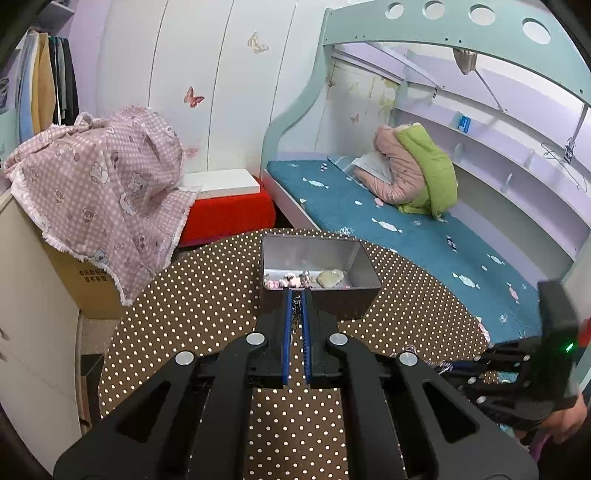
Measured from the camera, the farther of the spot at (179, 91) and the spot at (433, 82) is the spot at (433, 82).
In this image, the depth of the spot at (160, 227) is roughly 966 mm.
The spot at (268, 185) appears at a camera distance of 1472 mm.
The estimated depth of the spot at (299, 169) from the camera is 1502 mm.
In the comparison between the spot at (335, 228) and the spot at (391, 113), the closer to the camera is the spot at (335, 228).
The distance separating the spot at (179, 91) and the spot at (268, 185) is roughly 856 mm.
